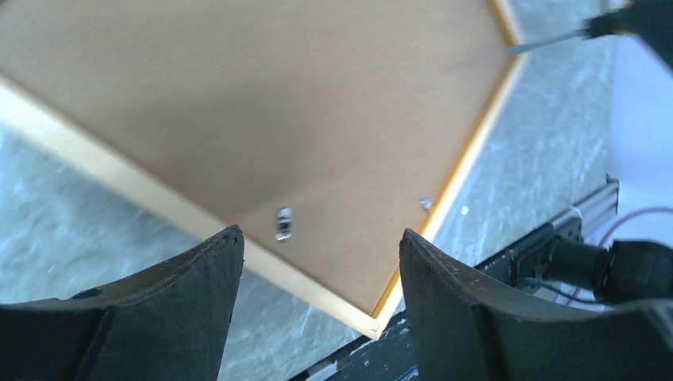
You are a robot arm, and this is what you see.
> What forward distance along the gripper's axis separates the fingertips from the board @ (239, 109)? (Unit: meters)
about 0.083 meters
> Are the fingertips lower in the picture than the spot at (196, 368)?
no
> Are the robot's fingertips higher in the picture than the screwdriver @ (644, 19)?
no
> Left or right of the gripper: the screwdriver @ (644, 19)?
right
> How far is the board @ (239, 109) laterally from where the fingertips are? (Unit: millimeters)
left by 51 millimeters
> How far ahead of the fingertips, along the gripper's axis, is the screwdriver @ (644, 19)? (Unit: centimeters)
about 9.9 centimeters
